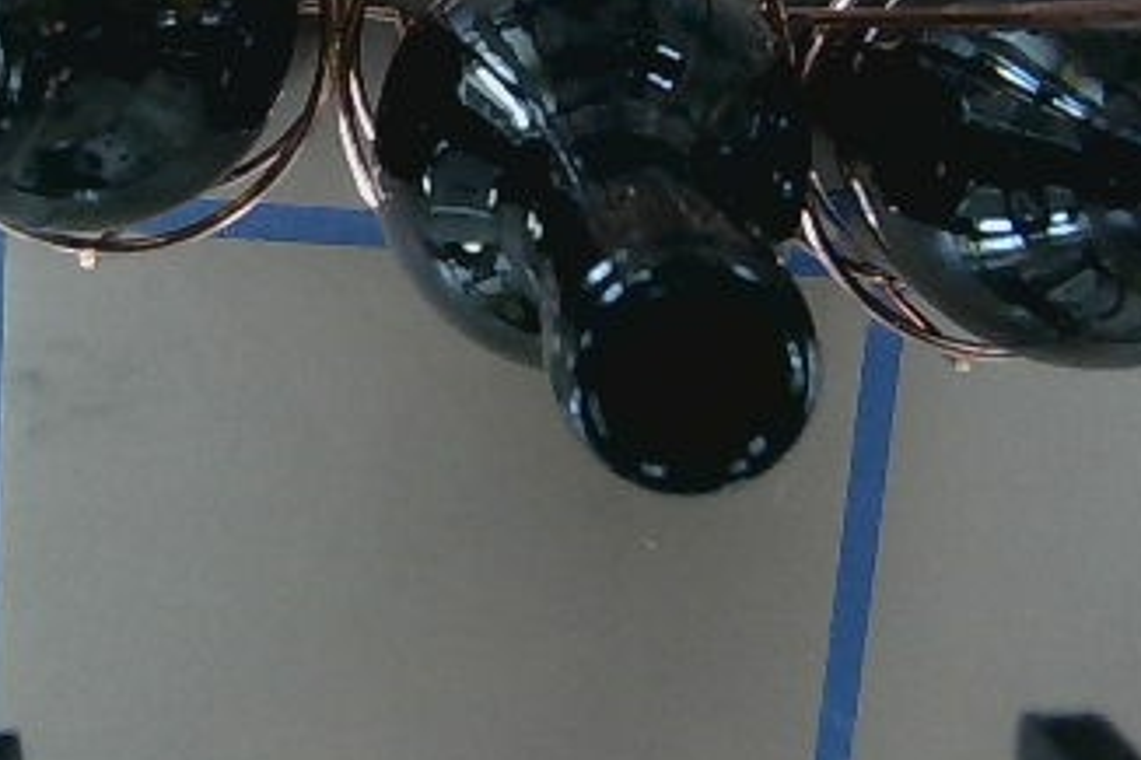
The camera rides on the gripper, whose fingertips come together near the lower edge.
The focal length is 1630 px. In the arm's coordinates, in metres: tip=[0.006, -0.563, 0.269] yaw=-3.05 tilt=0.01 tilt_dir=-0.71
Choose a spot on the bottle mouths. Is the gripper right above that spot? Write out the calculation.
Bottle mouths: at (680, 376)
Going straight down, the gripper lands at: (445, 275)
Error right in the image ≈ 0.020 m
Error up in the image ≈ 0.033 m, after correcting for the viewing angle (in raw pixels, the point is below the landing spot)
Image right, in the arm's axes = (cos(yaw), sin(yaw)) = (cos(-3.05), sin(-3.05)) = (-0.996, -0.091)
Image up, in the arm's axes = (-sin(yaw), cos(yaw)) = (0.091, -0.996)
Move = error right × image right + error up × image up = 0.020 × (-0.996, -0.091) + 0.033 × (0.091, -0.996) = (-0.017, -0.035) m
Goal = tip + move = (0.006, -0.563) + (-0.017, -0.035) = (-0.011, -0.598) m
Length of the move = √((-0.017)² + (-0.035)²) = 0.039 m
Lined up (within 0.02 m)? 0.039 ≥ 0.02, so no
